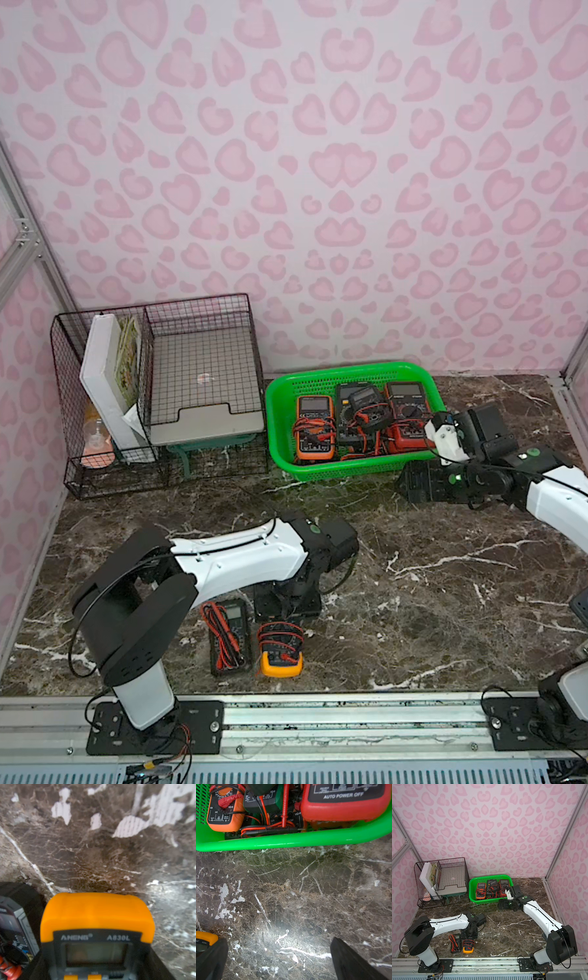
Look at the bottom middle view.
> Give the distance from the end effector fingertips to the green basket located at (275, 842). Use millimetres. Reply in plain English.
The distance separating the green basket located at (275, 842) from the fingertips is 116 millimetres.
